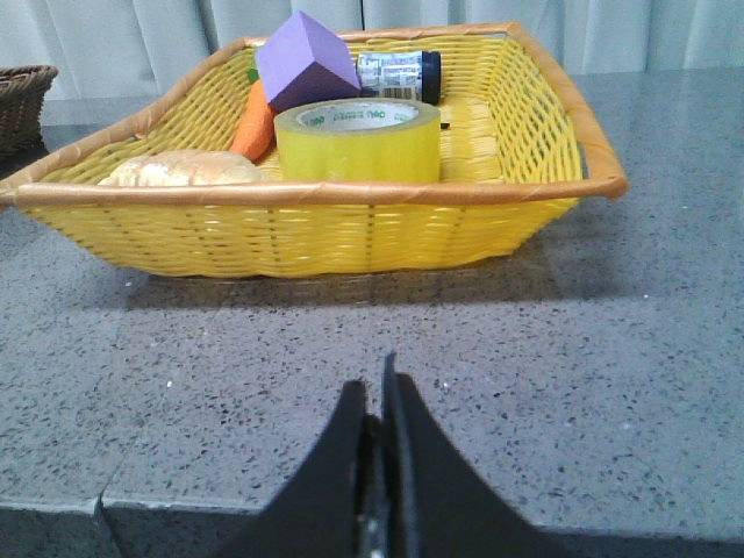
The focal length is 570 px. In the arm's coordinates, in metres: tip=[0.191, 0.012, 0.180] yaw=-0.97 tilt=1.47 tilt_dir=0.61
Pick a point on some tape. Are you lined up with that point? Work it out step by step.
Tape: pixel (357, 138)
Where the gripper would land if it went straight down: below the image
Offset right in the image ≈ -0.011 m
Offset up in the image ≈ 0.245 m
Image right, in the arm's axes = (cos(yaw), sin(yaw)) = (cos(-0.97), sin(-0.97)) = (0.565, -0.825)
Image up, in the arm's axes = (-sin(yaw), cos(yaw)) = (0.825, 0.565)
Move = offset right × image right + offset up × image up = -0.011 × (0.565, -0.825) + 0.245 × (0.825, 0.565) = (0.196, 0.147) m
Goal = tip + move = (0.191, 0.012) + (0.196, 0.147) = (0.387, 0.159) m
Length of the move = √(0.196² + 0.147²) = 0.245 m
Lined up (within 0.02 m)? 0.245 ≥ 0.02, so no
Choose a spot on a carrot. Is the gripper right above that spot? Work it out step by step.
Carrot: pixel (252, 120)
Where the gripper would land if it went straight down: below the image
Offset right in the image ≈ -0.102 m
Offset up in the image ≈ 0.387 m
Image right, in the arm's axes = (cos(yaw), sin(yaw)) = (cos(-0.97), sin(-0.97)) = (0.565, -0.825)
Image up, in the arm's axes = (-sin(yaw), cos(yaw)) = (0.825, 0.565)
Move = offset right × image right + offset up × image up = -0.102 × (0.565, -0.825) + 0.387 × (0.825, 0.565) = (0.262, 0.303) m
Goal = tip + move = (0.191, 0.012) + (0.262, 0.303) = (0.453, 0.315) m
Length of the move = √(0.262² + 0.303²) = 0.401 m
Lined up (within 0.02 m)? 0.401 ≥ 0.02, so no
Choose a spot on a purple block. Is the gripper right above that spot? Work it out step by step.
Purple block: pixel (305, 61)
Where the gripper would land if it went straight down: below the image
Offset right in the image ≈ -0.055 m
Offset up in the image ≈ 0.398 m
Image right, in the arm's axes = (cos(yaw), sin(yaw)) = (cos(-0.97), sin(-0.97)) = (0.565, -0.825)
Image up, in the arm's axes = (-sin(yaw), cos(yaw)) = (0.825, 0.565)
Move = offset right × image right + offset up × image up = -0.055 × (0.565, -0.825) + 0.398 × (0.825, 0.565) = (0.297, 0.270) m
Goal = tip + move = (0.191, 0.012) + (0.297, 0.270) = (0.488, 0.282) m
Length of the move = √(0.297² + 0.270²) = 0.401 m
Lined up (within 0.02 m)? 0.401 ≥ 0.02, so no
